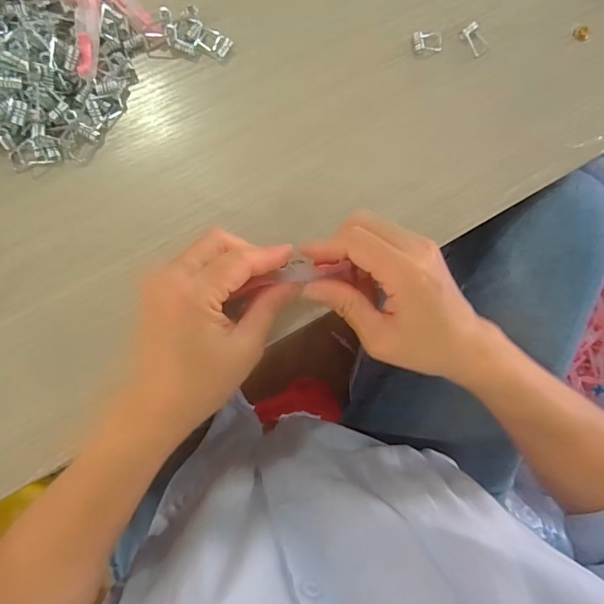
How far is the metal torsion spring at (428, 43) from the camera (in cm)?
32.8
